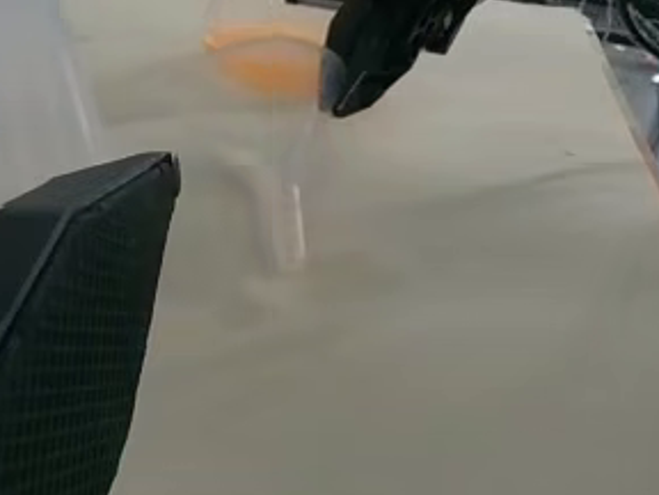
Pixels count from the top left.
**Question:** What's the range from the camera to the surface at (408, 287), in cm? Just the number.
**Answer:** 30.8

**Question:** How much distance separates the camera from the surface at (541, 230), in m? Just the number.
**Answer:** 0.362

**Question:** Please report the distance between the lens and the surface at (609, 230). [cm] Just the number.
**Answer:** 37.0

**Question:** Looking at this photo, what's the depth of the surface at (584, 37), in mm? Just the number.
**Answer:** 697

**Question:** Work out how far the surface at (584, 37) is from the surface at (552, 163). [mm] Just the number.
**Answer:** 310

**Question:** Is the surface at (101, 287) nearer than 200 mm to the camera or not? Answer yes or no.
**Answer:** Yes

